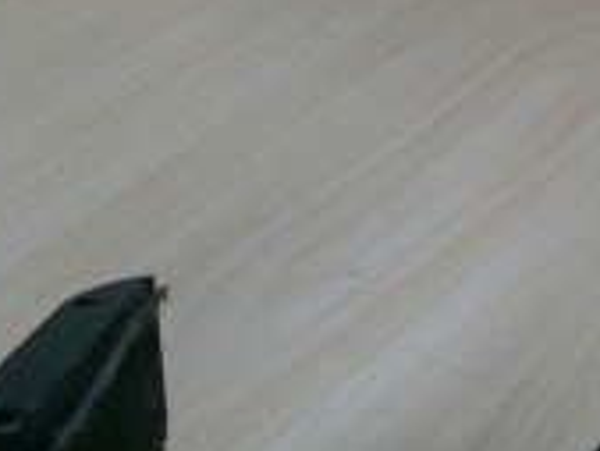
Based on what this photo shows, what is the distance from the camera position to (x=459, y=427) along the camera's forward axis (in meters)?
0.140

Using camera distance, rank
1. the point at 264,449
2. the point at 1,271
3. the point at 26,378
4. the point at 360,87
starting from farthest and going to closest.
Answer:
the point at 360,87 > the point at 1,271 > the point at 264,449 > the point at 26,378

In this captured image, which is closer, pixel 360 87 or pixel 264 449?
pixel 264 449

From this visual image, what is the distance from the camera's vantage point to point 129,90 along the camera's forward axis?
0.195m

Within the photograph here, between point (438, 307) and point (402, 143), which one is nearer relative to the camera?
point (438, 307)

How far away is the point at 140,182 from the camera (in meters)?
0.177

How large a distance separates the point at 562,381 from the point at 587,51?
0.097 m

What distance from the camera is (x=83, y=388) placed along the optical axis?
0.079 metres

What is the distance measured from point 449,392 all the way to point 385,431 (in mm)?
15

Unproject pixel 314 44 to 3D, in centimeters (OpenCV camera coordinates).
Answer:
(0.4, -4.7, 20.4)

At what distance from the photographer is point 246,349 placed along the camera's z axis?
0.151 metres

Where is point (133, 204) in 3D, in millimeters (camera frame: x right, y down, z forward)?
(-36, -4, 174)

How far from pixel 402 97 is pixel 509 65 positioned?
3.1 cm

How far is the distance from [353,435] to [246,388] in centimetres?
2.2

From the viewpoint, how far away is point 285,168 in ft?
0.586

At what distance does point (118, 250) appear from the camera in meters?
0.166

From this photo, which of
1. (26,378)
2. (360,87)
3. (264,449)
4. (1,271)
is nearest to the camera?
(26,378)

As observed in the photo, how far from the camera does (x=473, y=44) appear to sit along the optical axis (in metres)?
0.203

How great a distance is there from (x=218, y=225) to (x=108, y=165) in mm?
31

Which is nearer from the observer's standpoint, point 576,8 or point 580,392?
point 580,392

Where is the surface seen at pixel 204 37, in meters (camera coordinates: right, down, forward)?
(-0.025, -0.049, 0.207)

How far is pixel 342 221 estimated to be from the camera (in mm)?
169
